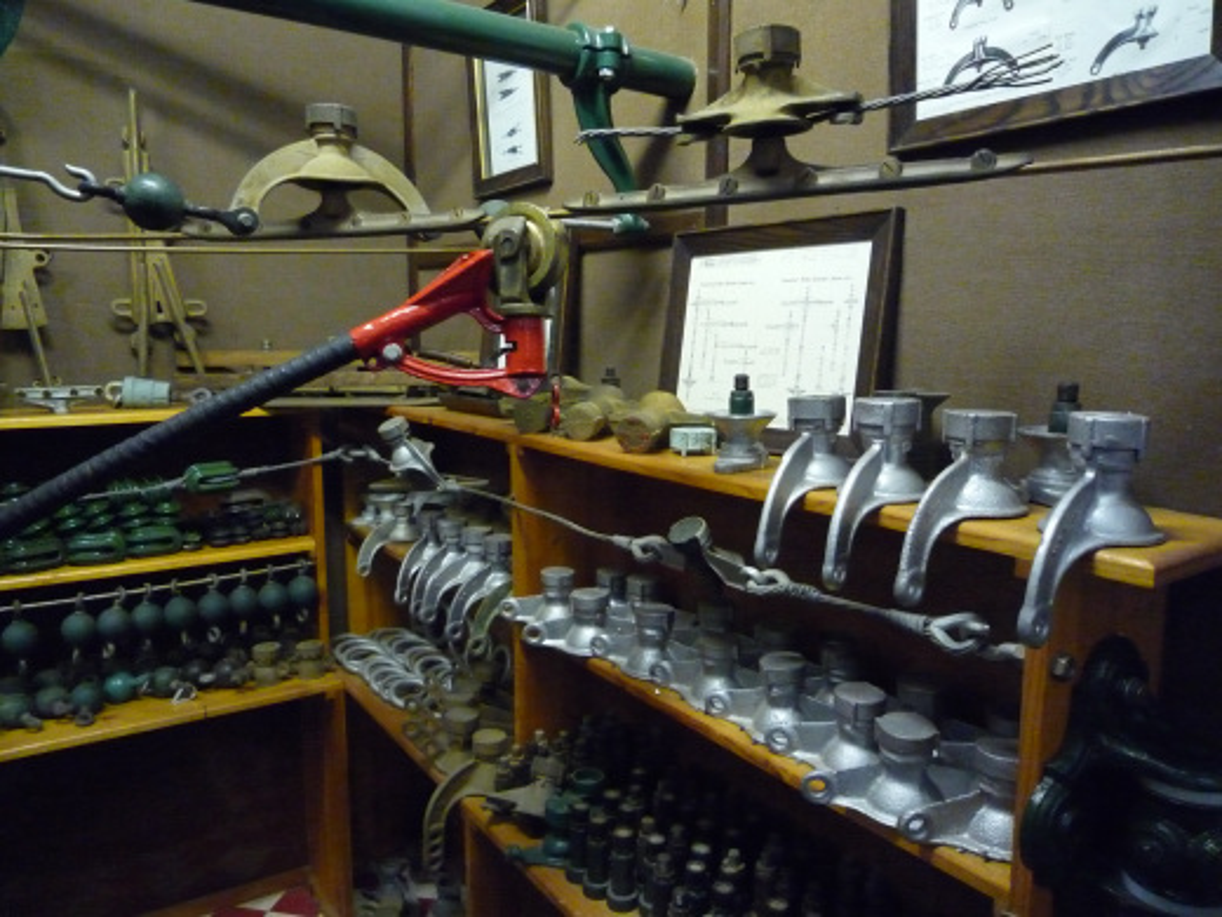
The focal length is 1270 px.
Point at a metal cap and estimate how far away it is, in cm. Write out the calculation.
Pixel: (978, 426)
Edges: (943, 426), (1016, 426)
Size in pixels = 1016 - 943 = 73 px
Real size: about 6.0 cm
Distance = focal length * real size / size in pixels = 1270 * 6.0 / 73 = 104.4 cm
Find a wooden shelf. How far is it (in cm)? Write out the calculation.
Pixel: (797, 772)
Edges: (586, 664), (1009, 894)
Size in pixels = sqrt((1009 - 586)^2 + (894 - 664)^2) = 481 px
Real size: about 45.4 cm
Distance = focal length * real size / size in pixels = 1270 * 45.4 / 481 = 119.9 cm
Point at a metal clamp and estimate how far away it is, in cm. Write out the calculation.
Pixel: (1089, 511)
Edges: (1028, 645), (1133, 415)
Size in pixels = sqrt((1133 - 1028)^2 + (645 - 415)^2) = 253 px
Real size: about 19.2 cm
Distance = focal length * real size / size in pixels = 1270 * 19.2 / 253 = 96.4 cm
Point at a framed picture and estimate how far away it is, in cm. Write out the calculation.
Pixel: (783, 311)
Edges: (663, 349), (898, 273)
Size in pixels = sqrt((898 - 663)^2 + (349 - 273)^2) = 247 px
Real size: about 27.6 cm
Distance = focal length * real size / size in pixels = 1270 * 27.6 / 247 = 141.9 cm
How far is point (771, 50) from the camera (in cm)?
116.2
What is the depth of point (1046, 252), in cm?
120.9
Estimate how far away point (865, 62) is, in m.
1.38
